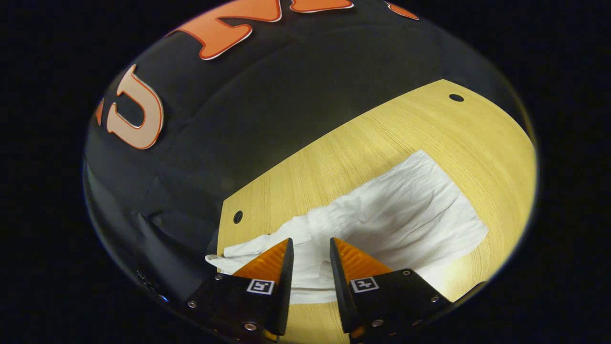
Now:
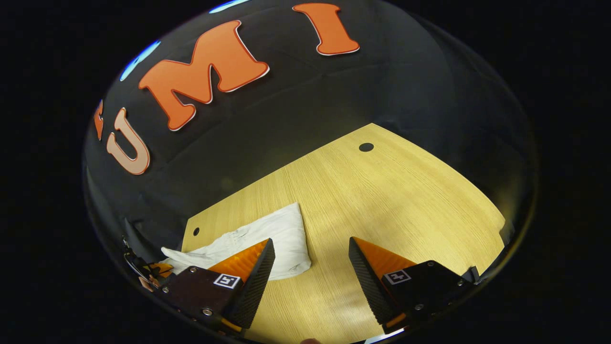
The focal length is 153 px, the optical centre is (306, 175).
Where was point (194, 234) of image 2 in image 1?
[236, 220]
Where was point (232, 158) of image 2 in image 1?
[299, 102]
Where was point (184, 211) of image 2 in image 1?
[215, 191]
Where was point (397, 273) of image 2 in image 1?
on the gripper
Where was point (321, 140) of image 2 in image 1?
[402, 88]
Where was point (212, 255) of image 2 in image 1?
hidden
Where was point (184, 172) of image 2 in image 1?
[220, 128]
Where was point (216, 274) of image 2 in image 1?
on the gripper
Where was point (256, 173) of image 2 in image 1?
[327, 125]
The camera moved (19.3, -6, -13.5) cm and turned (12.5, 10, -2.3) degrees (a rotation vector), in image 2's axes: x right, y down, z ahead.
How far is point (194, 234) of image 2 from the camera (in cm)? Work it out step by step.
Match in image 1: (236, 220)
Lens distortion: too large to triangulate
Depth ≈ 54.3 cm
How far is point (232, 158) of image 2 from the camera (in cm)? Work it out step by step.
Match in image 1: (299, 102)
Lens distortion: too large to triangulate
Depth ≈ 50.2 cm
